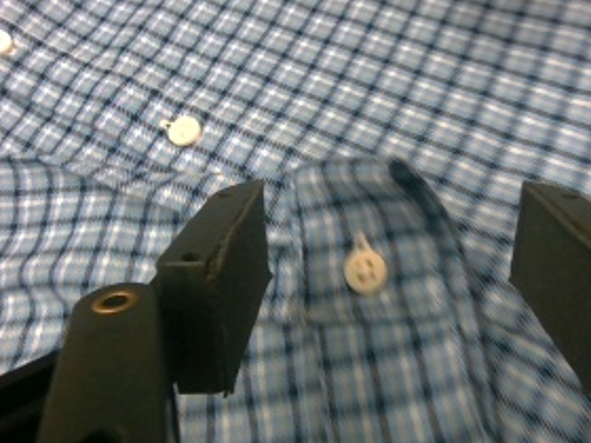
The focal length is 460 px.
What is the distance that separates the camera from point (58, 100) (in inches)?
6.50

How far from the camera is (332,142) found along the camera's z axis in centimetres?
13.5

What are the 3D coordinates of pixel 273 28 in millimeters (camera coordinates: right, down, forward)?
(-7, -65, 155)

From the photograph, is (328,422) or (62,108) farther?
(62,108)

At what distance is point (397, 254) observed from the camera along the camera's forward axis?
0.107 meters

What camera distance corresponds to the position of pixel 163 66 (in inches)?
6.34

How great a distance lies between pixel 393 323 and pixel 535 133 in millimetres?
67

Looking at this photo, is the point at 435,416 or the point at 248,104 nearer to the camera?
the point at 435,416

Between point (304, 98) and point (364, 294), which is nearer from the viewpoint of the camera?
point (364, 294)

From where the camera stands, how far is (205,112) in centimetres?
14.9

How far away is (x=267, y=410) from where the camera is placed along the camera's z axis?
0.372 ft

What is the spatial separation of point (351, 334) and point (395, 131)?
0.059 m

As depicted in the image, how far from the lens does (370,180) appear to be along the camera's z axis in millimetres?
114

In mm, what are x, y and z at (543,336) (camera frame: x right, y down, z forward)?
(59, 27, 103)

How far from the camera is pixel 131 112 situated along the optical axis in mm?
156

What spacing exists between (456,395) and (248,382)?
0.165ft

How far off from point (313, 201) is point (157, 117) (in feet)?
0.223

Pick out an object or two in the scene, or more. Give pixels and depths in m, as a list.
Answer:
- white button (364,271): 0.109 m
